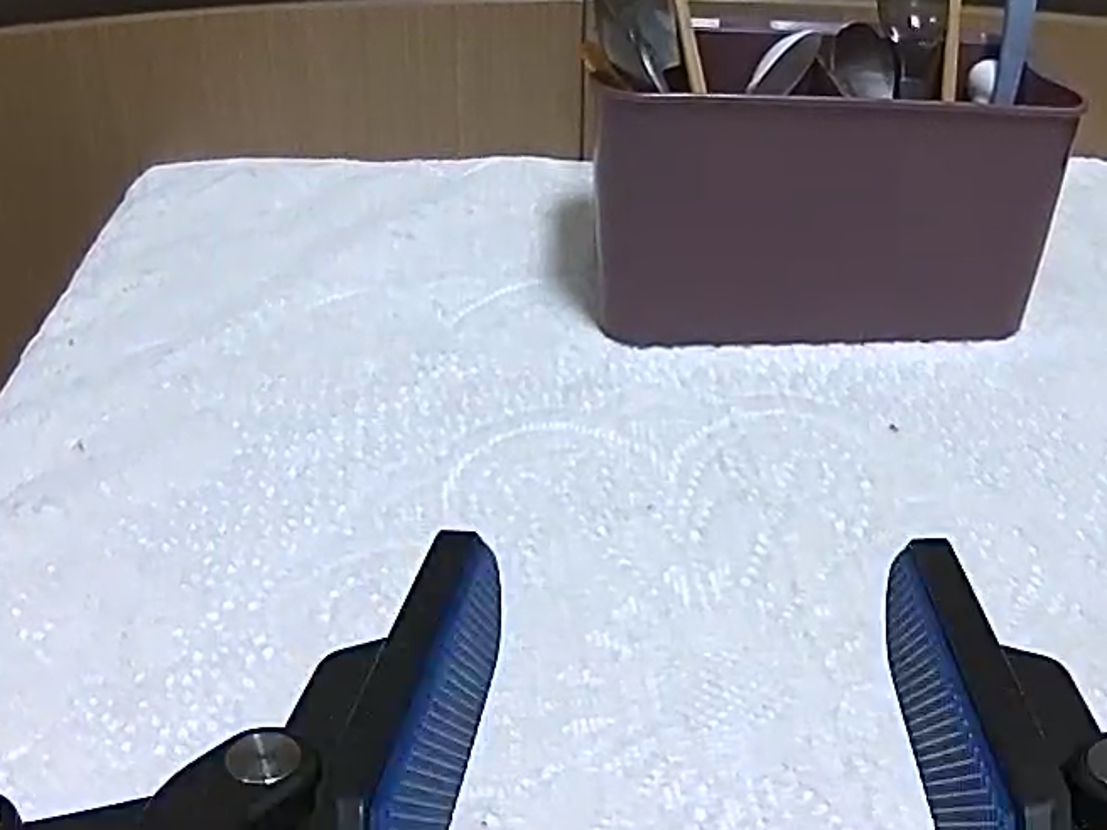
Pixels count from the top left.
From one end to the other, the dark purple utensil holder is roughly 7.0 inches.
